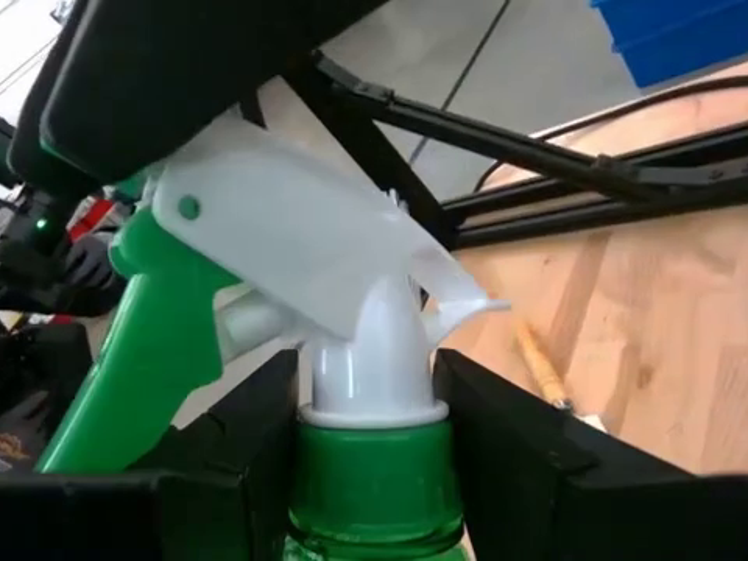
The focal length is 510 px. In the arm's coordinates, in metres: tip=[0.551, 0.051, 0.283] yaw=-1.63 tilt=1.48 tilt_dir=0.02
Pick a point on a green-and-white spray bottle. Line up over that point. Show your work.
Green-and-white spray bottle: at (254, 217)
Going straight down, the gripper lands at: (363, 370)
Gap right in the image ~ 0.007 m (as if seen from straight overhead; perspective puts the point's pixel left of the landing spot)
Gap up in the image ~ -0.005 m (as if seen from straight overhead; perspective puts the point's pixel above the landing spot)
Image right, in the arm's axes = (cos(yaw), sin(yaw)) = (cos(-1.63), sin(-1.63)) = (-0.059, -0.998)
Image up, in the arm's axes = (-sin(yaw), cos(yaw)) = (0.998, -0.059)
Move = gap right * image right + gap up * image up = 0.007 * (-0.059, -0.998) + (-0.005) * (0.998, -0.059) = (-0.005, -0.007) m
New position = tip + move = (0.551, 0.051) + (-0.005, -0.007) = (0.546, 0.044) m
Length of the move = sqrt((-0.005)**2 + (-0.007)**2) = 0.009 m
Lined up already (within 0.02 m)? 0.009 < 0.02, so yes
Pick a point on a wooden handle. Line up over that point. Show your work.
Wooden handle: at (538, 363)
Going straight down, the gripper lands at: (363, 370)
Gap right in the image ~ 0.020 m
Gap up in the image ~ 0.235 m
Image right, in the arm's axes = (cos(yaw), sin(yaw)) = (cos(-1.63), sin(-1.63)) = (-0.059, -0.998)
Image up, in the arm's axes = (-sin(yaw), cos(yaw)) = (0.998, -0.059)
Move = gap right * image right + gap up * image up = 0.020 * (-0.059, -0.998) + 0.235 * (0.998, -0.059) = (0.233, -0.034) m
New position = tip + move = (0.551, 0.051) + (0.233, -0.034) = (0.784, 0.017) m
Length of the move = sqrt(0.233**2 + (-0.034)**2) = 0.235 m
Lined up already (within 0.02 m)? 0.235 >= 0.02, so no
